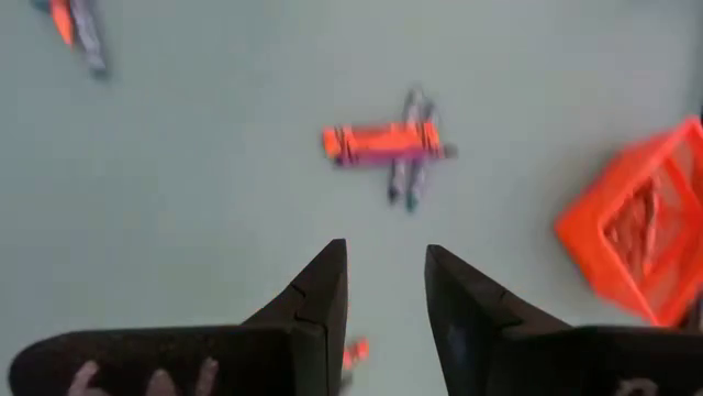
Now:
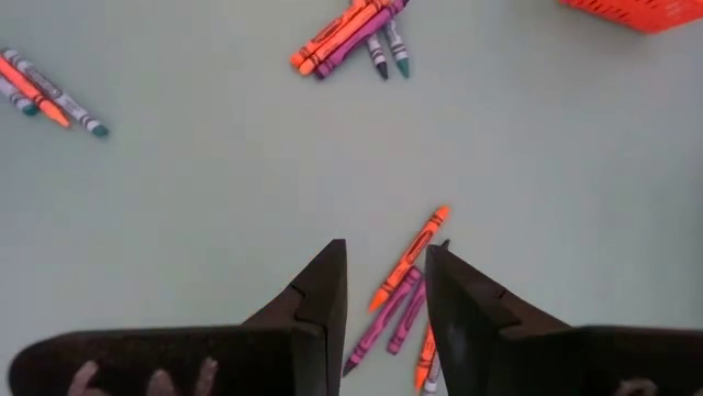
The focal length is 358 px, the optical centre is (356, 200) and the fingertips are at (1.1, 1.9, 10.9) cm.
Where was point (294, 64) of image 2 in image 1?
[324, 140]
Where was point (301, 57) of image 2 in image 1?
[334, 138]
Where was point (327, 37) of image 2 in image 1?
[367, 139]
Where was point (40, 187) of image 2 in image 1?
out of view
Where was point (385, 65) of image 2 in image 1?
[397, 193]
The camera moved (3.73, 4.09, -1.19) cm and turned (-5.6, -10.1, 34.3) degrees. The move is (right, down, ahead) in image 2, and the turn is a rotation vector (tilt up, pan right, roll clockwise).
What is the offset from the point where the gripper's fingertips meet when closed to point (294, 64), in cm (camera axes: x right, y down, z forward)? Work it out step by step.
Same point in image 1: (324, 140)
Lens distortion: small
Without the rotation = (324, 140) rotated by (5.6, 10.1, -34.3) degrees = (345, 117)
Parallax in y = 117 - 64 = 53 px
Pixels from centre = 117 - 200 = -83 px
Depth = (focal length · move down - pixels from centre · move ahead) / parallax = (358 · 4.09 - (-83) · (-1.19)) / 53 = (1464.22 - 98.77) / 53 = 1365.45 / 53 = 25.8 cm
Right of the camera = (x - centre x) · depth / focal length = (294 - 356) · 25.8 / 358 = -4.5 cm
Down from the camera = (y - centre y) · depth / focal length = (64 - 200) · 25.8 / 358 = -9.8 cm
Offset = (right, down, depth) - fingertips = (-4.5, -9.8, 25.8) - (1.1, 1.9, 10.9) = (-5.6, -11.7, 14.9) cm
Between the fingers? no
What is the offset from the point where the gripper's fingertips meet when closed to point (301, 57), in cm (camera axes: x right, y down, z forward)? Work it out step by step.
Same point in image 1: (334, 138)
Lens distortion: small
Without the rotation = (334, 138) rotated by (5.6, 10.1, -34.3) degrees = (352, 109)
Parallax in y = 109 - 57 = 52 px
Pixels from centre = 109 - 200 = -91 px
Depth = (focal length · move down - pixels from centre · move ahead) / parallax = (358 · 4.09 - (-91) · (-1.19)) / 52 = (1464.22 - 108.29) / 52 = 1355.93 / 52 = 26.1 cm
Right of the camera = (x - centre x) · depth / focal length = (301 - 356) · 26.1 / 358 = -4.0 cm
Down from the camera = (y - centre y) · depth / focal length = (57 - 200) · 26.1 / 358 = -10.4 cm
Offset = (right, down, depth) - fingertips = (-4.0, -10.4, 26.1) - (1.1, 1.9, 10.9) = (-5.1, -12.3, 15.2) cm
Between the fingers? no
